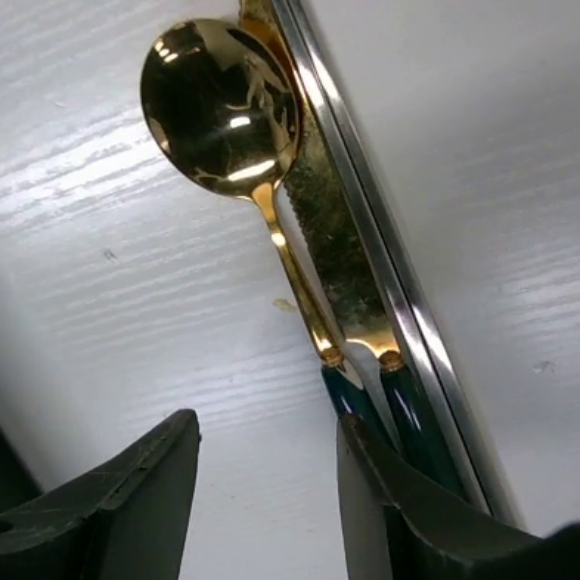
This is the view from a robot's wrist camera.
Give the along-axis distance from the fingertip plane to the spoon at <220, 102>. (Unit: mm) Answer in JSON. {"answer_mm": 57}
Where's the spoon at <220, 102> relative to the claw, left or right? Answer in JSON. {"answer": "left"}
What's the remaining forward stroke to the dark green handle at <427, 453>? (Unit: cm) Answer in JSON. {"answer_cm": 1.6}
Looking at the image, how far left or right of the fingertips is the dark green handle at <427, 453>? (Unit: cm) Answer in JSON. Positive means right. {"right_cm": 5.2}
